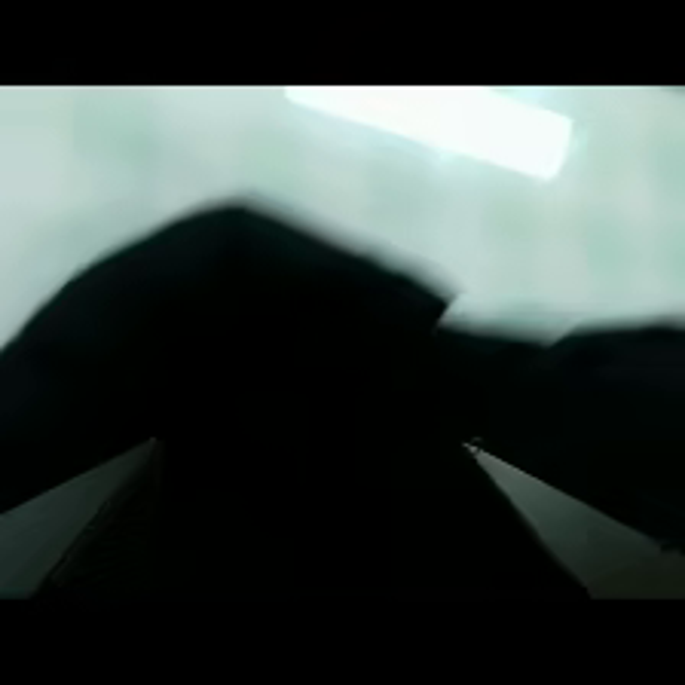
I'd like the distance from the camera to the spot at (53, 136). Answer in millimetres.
306

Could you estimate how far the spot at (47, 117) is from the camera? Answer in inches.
12.0

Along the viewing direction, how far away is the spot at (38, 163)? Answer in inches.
11.9

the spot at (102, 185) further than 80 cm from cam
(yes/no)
No.

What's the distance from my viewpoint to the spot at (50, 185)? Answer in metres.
0.304

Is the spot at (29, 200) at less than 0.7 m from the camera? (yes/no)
Yes.

